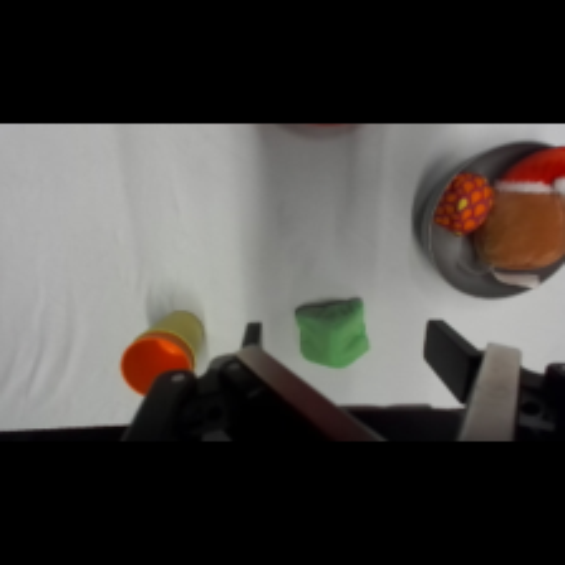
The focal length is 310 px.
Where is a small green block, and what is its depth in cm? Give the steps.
Location: (331, 331)
Edge pixels: (327, 301), (337, 366)
Span in pixels = sqrt((337 - 327)**2 + (366 - 301)**2) = 66 px
Physical span ~ 8.9 cm
Depth = focal length * physical span / span in pixels = 310 * 8.9 / 66 = 41.8 cm
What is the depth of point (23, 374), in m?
0.45
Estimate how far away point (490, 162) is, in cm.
33.9
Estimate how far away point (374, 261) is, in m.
0.41
